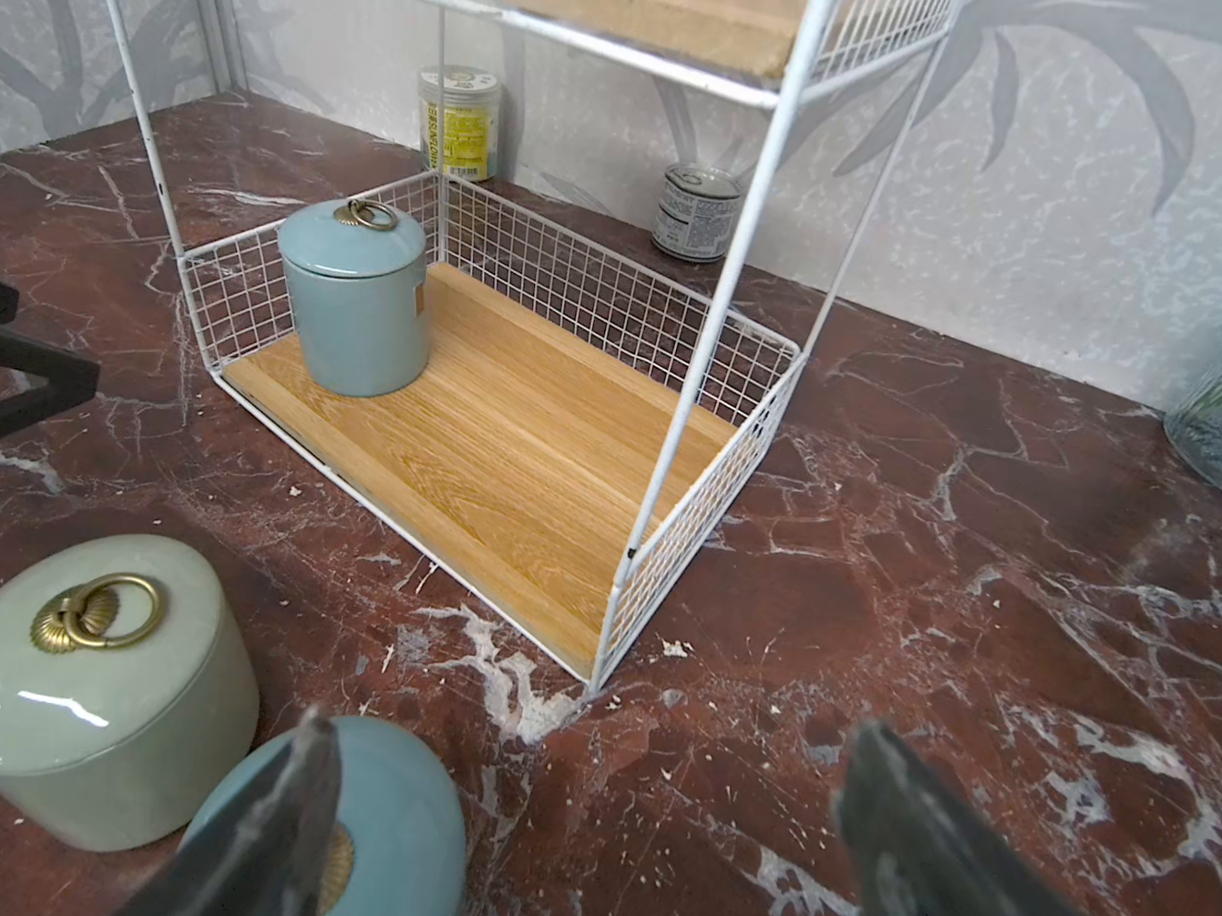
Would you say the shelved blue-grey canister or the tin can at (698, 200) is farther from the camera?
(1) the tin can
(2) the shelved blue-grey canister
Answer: (1)
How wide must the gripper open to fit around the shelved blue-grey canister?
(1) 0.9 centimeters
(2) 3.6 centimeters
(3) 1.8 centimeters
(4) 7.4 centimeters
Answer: (4)
